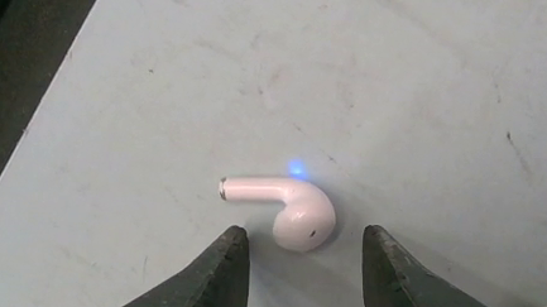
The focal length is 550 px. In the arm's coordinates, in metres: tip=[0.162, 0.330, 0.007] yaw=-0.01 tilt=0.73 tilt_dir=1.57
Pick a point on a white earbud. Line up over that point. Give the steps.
White earbud: pixel (308, 214)
Where the gripper would land: (302, 237)
Offset right in the image ≈ 0.002 m
Offset up in the image ≈ 0.007 m
Image right, in the arm's axes = (cos(yaw), sin(yaw)) = (cos(-0.01), sin(-0.01)) = (1.000, -0.010)
Image up, in the arm's axes = (-sin(yaw), cos(yaw)) = (0.010, 1.000)
Move = offset right × image right + offset up × image up = 0.002 × (1.000, -0.010) + 0.007 × (0.010, 1.000) = (0.002, 0.007) m
Goal = tip + move = (0.162, 0.330) + (0.002, 0.007) = (0.164, 0.337) m
Distance to move = √(0.002² + 0.007²) = 0.007 m
Lined up already (within 0.02 m)? 0.007 < 0.02, so yes
